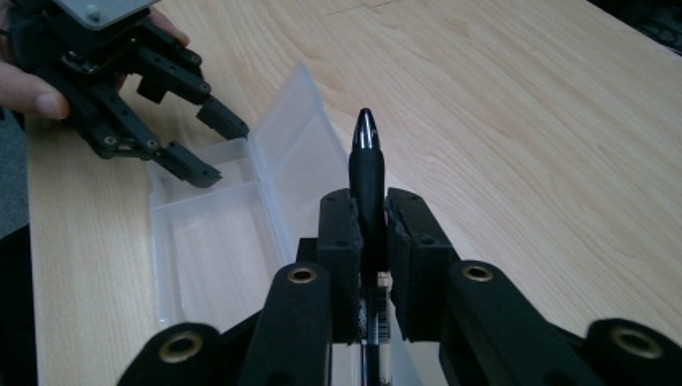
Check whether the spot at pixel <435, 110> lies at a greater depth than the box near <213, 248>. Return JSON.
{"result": true}
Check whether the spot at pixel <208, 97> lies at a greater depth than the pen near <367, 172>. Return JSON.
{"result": true}
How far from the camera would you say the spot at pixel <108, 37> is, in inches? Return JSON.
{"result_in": 8.0}
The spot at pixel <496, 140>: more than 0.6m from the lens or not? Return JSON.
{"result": false}
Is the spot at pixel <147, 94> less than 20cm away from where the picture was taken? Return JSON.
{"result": false}
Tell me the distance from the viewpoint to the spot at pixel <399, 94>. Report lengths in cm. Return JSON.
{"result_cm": 31.7}
